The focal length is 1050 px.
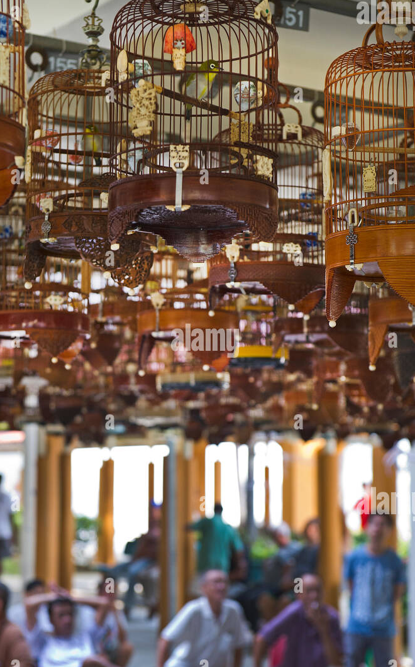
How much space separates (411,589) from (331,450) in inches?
245

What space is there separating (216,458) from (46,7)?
15587 mm

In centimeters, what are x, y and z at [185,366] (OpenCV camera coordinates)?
(-19, 29, 900)

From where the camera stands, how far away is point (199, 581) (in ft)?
58.5

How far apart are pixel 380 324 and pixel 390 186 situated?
1.27m

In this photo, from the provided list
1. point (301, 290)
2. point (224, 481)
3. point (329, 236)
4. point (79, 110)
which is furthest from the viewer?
point (224, 481)

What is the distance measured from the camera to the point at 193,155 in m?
3.74

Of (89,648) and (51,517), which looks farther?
(51,517)

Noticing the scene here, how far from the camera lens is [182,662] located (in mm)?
11101

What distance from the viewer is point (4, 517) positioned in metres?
19.5

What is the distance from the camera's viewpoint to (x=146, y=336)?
5995 mm

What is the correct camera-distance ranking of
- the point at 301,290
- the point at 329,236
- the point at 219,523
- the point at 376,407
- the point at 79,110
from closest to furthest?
the point at 329,236
the point at 301,290
the point at 79,110
the point at 376,407
the point at 219,523

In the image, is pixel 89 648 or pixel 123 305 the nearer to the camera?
pixel 123 305

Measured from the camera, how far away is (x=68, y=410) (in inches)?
372

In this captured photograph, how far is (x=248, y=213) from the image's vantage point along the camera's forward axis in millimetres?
3627

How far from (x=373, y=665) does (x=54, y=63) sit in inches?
379

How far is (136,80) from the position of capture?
4.02m

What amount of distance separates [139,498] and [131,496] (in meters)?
0.21

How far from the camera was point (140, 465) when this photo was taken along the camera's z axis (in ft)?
69.5

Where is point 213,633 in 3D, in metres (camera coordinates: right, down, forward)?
(0.07, 3.31, 11.42)

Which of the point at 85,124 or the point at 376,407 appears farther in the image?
the point at 376,407

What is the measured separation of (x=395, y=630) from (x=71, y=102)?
9.00m

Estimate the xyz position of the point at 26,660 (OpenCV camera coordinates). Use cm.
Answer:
(-178, 322, 1018)
